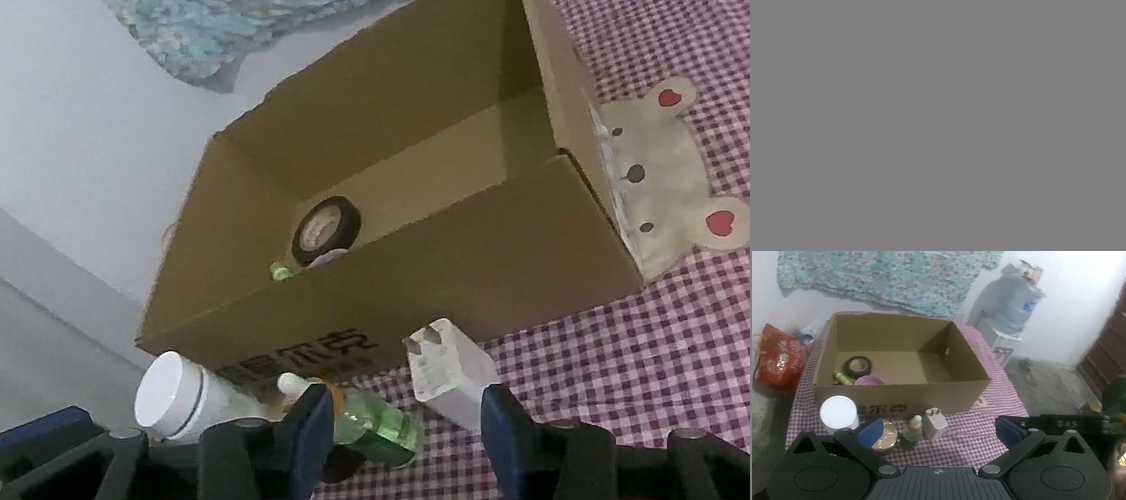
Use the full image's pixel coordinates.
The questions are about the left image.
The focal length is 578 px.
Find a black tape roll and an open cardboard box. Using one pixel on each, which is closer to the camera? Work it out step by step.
Black tape roll: at (325, 221), depth ≈ 47.9 cm
Open cardboard box: at (413, 274), depth ≈ 27.5 cm
Compare the depths: 27.5 < 47.9
Closer to the camera: open cardboard box
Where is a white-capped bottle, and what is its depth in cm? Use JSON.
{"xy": [174, 393], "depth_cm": 30.7}
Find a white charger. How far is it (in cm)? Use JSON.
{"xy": [450, 372], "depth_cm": 27.3}
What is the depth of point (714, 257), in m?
0.265
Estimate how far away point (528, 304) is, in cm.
29.3
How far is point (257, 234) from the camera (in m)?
0.489
